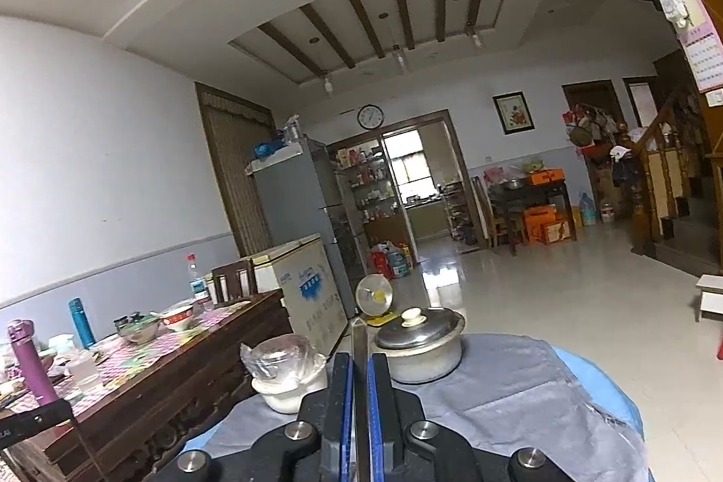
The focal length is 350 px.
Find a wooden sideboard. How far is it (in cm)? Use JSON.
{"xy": [135, 427], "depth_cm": 54.7}
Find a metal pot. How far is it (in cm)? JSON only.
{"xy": [423, 346], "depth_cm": 67.9}
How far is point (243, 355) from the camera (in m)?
0.758
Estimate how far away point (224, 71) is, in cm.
277.8
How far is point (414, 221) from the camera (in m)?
5.220
